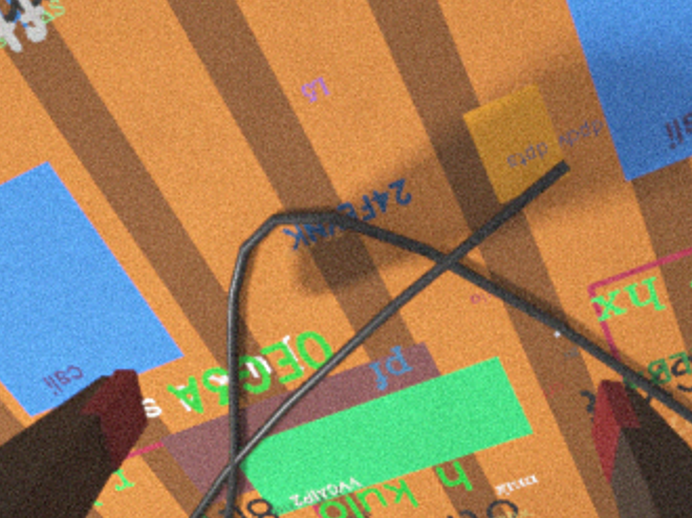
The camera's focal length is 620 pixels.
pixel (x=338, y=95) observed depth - 15.9 cm
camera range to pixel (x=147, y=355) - 20.0 cm
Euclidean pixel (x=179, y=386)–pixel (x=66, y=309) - 4.0 cm
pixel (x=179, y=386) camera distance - 20.3 cm
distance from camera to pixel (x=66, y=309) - 19.8 cm
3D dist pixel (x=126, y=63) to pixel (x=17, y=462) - 9.5 cm
